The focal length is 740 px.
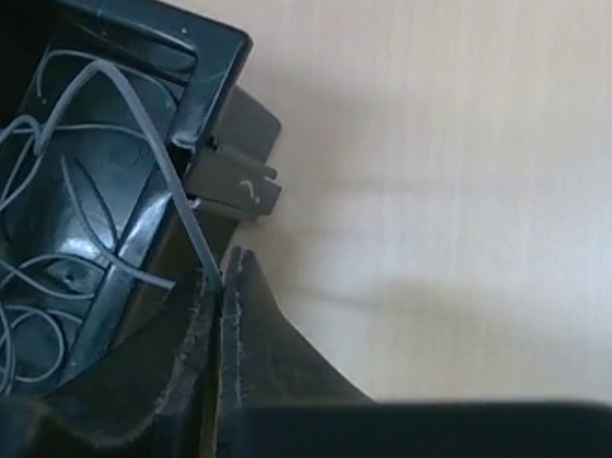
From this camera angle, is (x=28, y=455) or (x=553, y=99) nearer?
(x=28, y=455)

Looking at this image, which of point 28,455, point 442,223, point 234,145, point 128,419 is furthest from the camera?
point 442,223

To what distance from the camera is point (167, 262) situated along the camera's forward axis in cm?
19.4

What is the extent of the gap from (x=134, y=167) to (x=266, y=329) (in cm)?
16.8

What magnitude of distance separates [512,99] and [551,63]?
0.62 inches

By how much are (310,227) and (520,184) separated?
0.07 m

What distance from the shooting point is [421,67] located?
23.7 centimetres

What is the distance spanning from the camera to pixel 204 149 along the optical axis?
17.6 cm

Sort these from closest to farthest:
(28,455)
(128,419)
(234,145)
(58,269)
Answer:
1. (28,455)
2. (128,419)
3. (234,145)
4. (58,269)

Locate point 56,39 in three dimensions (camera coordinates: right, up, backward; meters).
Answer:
(-0.093, 0.070, -0.263)

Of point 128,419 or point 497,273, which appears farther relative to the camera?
point 497,273

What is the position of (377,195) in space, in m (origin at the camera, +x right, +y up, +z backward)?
(0.023, 0.011, -0.237)

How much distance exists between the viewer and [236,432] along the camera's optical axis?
1.34 inches

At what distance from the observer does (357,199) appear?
0.784 feet

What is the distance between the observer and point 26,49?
0.26 metres

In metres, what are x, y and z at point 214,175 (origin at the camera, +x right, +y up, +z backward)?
(-0.024, 0.014, -0.188)

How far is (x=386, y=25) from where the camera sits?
0.791 feet

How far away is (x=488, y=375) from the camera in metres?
0.23

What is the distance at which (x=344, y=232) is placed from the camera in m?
0.24

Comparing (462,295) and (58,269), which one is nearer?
(462,295)

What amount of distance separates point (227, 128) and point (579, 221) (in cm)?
10.7

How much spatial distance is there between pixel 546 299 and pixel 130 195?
0.459ft

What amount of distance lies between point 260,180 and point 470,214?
65mm
